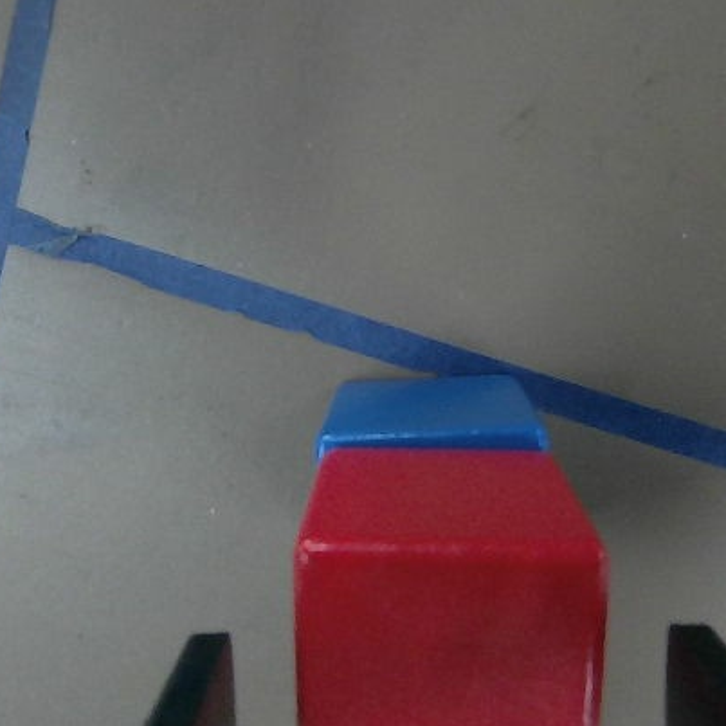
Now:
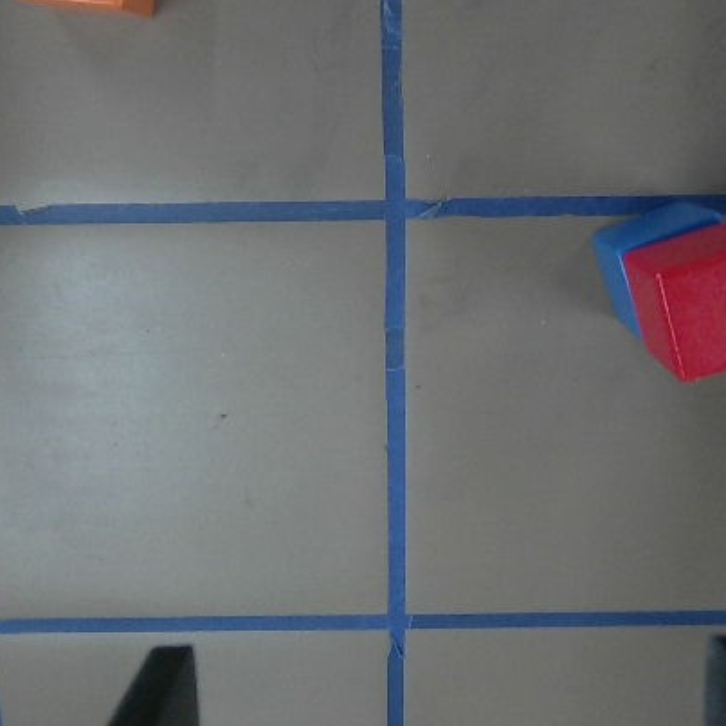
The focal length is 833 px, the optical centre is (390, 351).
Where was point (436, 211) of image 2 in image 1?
[66, 247]
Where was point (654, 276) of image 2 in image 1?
[314, 543]
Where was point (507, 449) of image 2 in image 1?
[96, 709]
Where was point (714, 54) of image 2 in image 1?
[644, 133]
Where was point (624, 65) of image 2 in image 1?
[476, 97]
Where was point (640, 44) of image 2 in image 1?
[516, 67]
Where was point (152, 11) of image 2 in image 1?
out of view
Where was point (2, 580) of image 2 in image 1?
out of view
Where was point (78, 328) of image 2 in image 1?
out of view
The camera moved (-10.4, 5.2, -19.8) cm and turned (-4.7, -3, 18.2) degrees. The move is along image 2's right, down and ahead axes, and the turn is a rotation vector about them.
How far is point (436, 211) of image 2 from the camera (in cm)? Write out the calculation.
In image 1: (66, 247)
Lens distortion: small
Corrected for the turn = (66, 247) rotated by (4.7, 3, -18.2) degrees = (85, 280)
Disparity in x = 85 - 436 = -351 px
Pixels from centre = 85 - 390 = -305 px
Depth = (focal length * move right - pixels from centre * move ahead) / disparity = (833 * (-10.4) - (-305) * (-19.8)) / (-351) = (-8663.2 - 6039) / (-351) = -14702.2 / (-351) = 41.9 cm
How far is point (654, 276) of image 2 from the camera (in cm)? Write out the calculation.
In image 1: (314, 543)
Lens distortion: small
Corrected for the turn = (314, 543) rotated by (4.7, 3, -18.2) degrees = (410, 480)
Disparity in x = 410 - 654 = -244 px
Pixels from centre = 410 - 390 = 20 px
Depth = (focal length * move right - pixels from centre * move ahead) / disparity = (833 * (-10.4) - 20 * (-19.8)) / (-244) = (-8663.2 - (-396)) / (-244) = -8267.2 / (-244) = 33.9 cm
